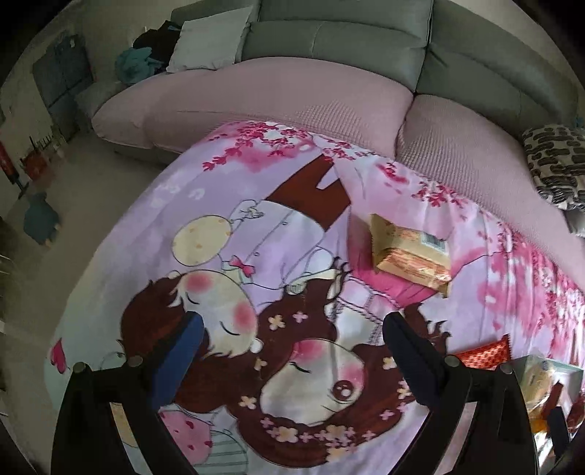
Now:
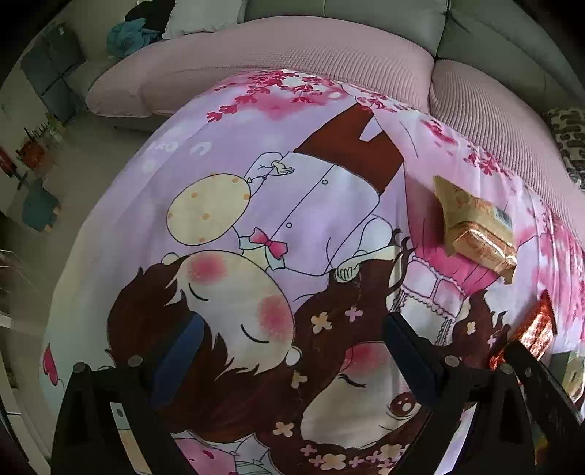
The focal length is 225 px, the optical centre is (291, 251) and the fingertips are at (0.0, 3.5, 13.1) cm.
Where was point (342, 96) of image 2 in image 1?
[310, 148]
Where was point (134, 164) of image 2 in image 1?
[145, 201]
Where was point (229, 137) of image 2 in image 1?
[218, 185]
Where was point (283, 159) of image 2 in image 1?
[256, 206]
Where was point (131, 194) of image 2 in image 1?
[142, 224]
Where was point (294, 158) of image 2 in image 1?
[265, 204]
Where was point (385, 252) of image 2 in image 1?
[326, 273]
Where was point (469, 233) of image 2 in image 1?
[392, 257]
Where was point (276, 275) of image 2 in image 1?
[246, 288]
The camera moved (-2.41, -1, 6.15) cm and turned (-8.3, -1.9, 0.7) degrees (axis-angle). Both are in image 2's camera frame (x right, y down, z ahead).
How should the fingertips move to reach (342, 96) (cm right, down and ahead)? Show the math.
In image 1: (310, 148)
Lens distortion: too large to triangulate
Estimated depth: about 20.7 cm
Right of the camera: about 5.7 cm
Down from the camera: about -17.7 cm
Offset = (right, down, depth) - fingertips = (5.7, -17.7, 20.7) - (0.0, 3.5, 13.1) = (5.7, -21.2, 7.6) cm
Would the fingertips close on that exact spot? no
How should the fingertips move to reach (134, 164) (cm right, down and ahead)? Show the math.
In image 1: (145, 201)
Lens distortion: too large to triangulate
Estimated depth: about 18.2 cm
Right of the camera: about -16.6 cm
Down from the camera: about -9.2 cm
Offset = (right, down, depth) - fingertips = (-16.6, -9.2, 18.2) - (0.0, 3.5, 13.1) = (-16.6, -12.7, 5.1) cm
Would the fingertips close on that exact spot? no
